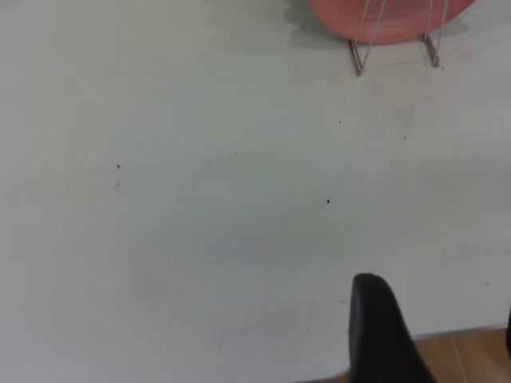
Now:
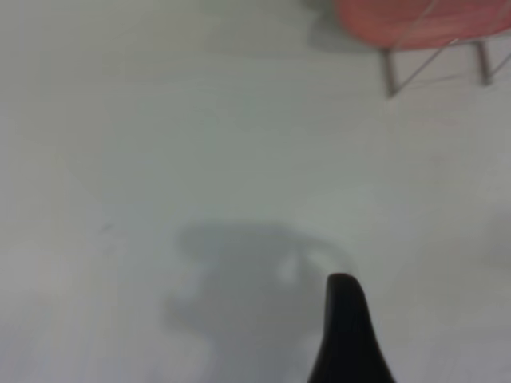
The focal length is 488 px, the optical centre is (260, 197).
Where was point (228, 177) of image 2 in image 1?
[222, 131]
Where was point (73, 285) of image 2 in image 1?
[80, 211]
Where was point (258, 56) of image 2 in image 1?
[251, 51]
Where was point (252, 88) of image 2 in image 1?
[245, 71]
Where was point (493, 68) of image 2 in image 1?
[438, 56]
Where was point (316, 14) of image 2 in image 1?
[297, 26]
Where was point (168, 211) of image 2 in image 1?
[169, 155]
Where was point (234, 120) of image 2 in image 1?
[229, 92]
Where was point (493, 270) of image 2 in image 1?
[457, 200]
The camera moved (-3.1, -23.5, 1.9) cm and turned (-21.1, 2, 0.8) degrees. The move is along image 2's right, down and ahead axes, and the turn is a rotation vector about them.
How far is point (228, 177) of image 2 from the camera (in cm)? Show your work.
Match in image 1: (222, 131)
Lens distortion: small
Without the rotation = (222, 131) rotated by (21.1, -2, -0.8) degrees = (196, -71)
Parallax in y = -71 - 177 = -248 px
Pixels from centre = -71 - 197 = -268 px
Depth = (focal length * move down - pixels from centre * move ahead) / parallax = (488 * (-23.5) - (-268) * 1.9) / (-248) = (-11468 - (-509.2)) / (-248) = -10958.8 / (-248) = 44.2 cm
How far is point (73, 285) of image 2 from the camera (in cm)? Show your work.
Match in image 1: (80, 211)
Lens distortion: small
Without the rotation = (80, 211) rotated by (21.1, -2, -0.8) degrees = (48, 26)
Parallax in y = 26 - 285 = -259 px
Pixels from centre = 26 - 197 = -171 px
Depth = (focal length * move down - pixels from centre * move ahead) / parallax = (488 * (-23.5) - (-171) * 1.9) / (-259) = (-11468 - (-324.9)) / (-259) = -11143.1 / (-259) = 43.0 cm
